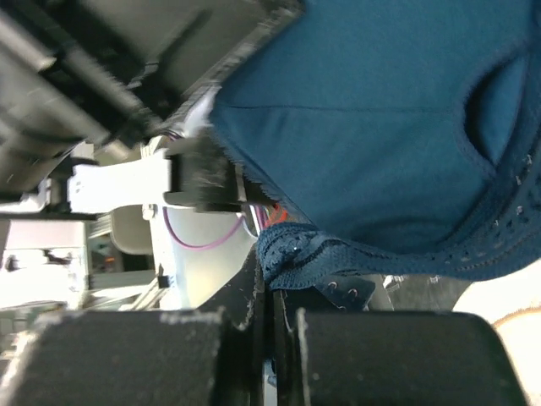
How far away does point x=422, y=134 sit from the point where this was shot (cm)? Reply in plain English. From the viewpoint of this photo, point x=422, y=134 is 14.2 cm away.
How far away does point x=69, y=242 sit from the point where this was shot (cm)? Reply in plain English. From the viewpoint of this photo, point x=69, y=242 is 212.5 cm away.
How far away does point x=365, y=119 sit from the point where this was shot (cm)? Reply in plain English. From the viewpoint of this photo, point x=365, y=119 is 14.7 cm away.
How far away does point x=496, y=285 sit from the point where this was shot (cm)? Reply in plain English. From the viewpoint of this photo, point x=496, y=285 is 21.9 cm away.
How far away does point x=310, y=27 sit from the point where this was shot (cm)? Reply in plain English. From the viewpoint of this photo, point x=310, y=27 is 13.5 cm away.
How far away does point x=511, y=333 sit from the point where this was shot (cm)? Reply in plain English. From the viewpoint of this photo, point x=511, y=333 is 20.0 cm away.
